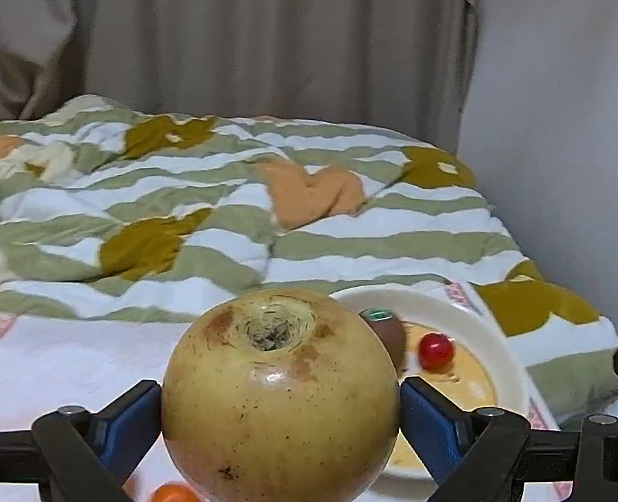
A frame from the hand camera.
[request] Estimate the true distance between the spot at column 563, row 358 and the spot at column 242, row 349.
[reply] The vector from the spot at column 563, row 358 to the spot at column 242, row 349 has a length of 60.3 cm.
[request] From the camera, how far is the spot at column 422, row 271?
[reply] The distance from the camera to the spot at column 422, row 271 is 85.9 cm.
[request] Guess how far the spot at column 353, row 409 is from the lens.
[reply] Measured from the camera, the spot at column 353, row 409 is 12.0 cm away.
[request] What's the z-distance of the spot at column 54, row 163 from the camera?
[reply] Along the camera's viewing axis, the spot at column 54, row 163 is 102.2 cm out.
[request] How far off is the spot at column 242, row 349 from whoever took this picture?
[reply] The distance from the camera to the spot at column 242, row 349 is 12.5 cm.
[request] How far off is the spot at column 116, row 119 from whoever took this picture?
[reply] The camera sees the spot at column 116, row 119 at a depth of 121.0 cm.
